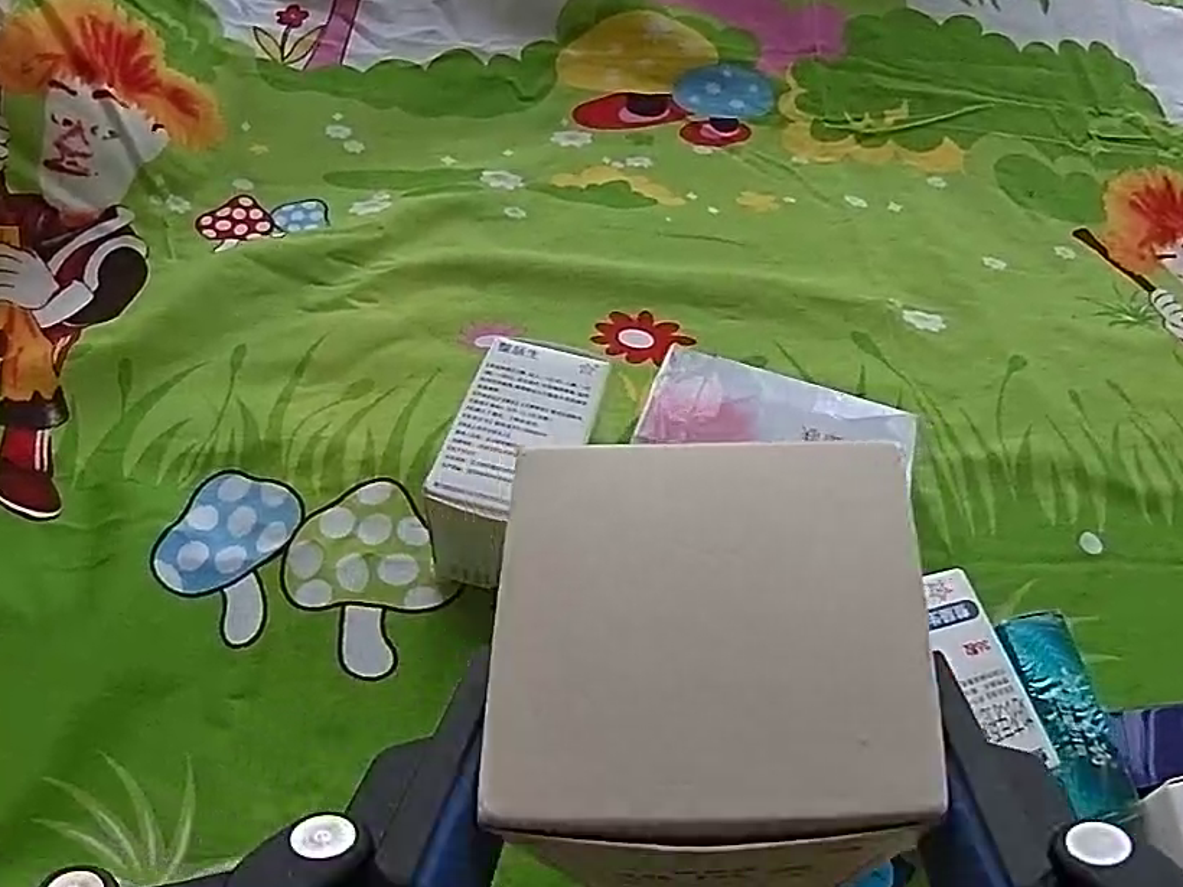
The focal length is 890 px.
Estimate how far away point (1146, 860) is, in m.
0.072
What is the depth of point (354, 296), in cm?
33.9
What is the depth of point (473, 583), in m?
0.263
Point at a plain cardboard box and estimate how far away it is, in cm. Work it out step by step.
Position in the image: (709, 643)
Endpoints: (490, 678), (936, 670)
Size in pixels = sqrt((936 - 490)^2 + (678 - 670)^2) = 446 px
Physical size ≈ 4.9 cm
Distance from the camera = focal length * physical size / size in pixels = 890 * 4.9 / 446 = 9.8 cm
